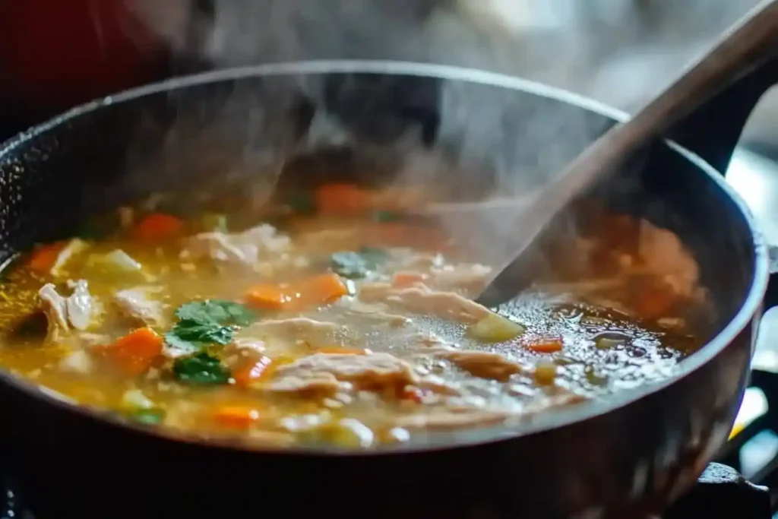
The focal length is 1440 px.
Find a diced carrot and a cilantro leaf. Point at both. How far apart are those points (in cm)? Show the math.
Diced carrot: pixel (298, 293), depth: about 52.2 cm
Cilantro leaf: pixel (216, 313), depth: about 50.4 cm
Gap across the image: about 2.8 cm
Depth gap = 52.2 - 50.4 = 1.8 cm
Total distance = sqrt(gap across the image^2 + depth gap^2) = sqrt(2.8^2 + 1.8^2) = 3.3 cm
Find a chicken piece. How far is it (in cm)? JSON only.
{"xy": [343, 374], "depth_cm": 45.9}
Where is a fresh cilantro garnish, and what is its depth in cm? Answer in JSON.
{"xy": [207, 324], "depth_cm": 49.7}
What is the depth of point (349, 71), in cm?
60.2
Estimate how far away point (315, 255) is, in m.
0.551
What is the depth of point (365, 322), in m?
0.500
